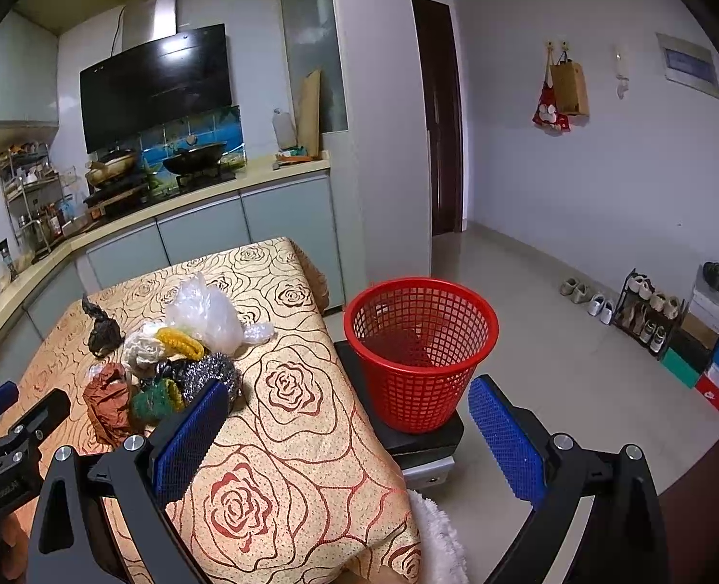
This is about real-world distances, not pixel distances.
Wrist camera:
[request] Work out how far the spot at <448, 252> is from the spot at <340, 389>.
[reply] 1951 millimeters.
[request] What's the camera depth reading for the spot at <366, 327>?
[reply] 448 millimeters.
[request] How far is the spot at <453, 165> located from the spot at <390, 347>?
[reply] 2092 millimeters.
[request] Quick one: depth of the spot at <453, 165>?
[reply] 2133 millimeters.
[request] distance camera the spot at <340, 389>
[reply] 282 millimeters.
[request] How far back from the lens is the spot at <396, 313>?
[reply] 482 millimeters.
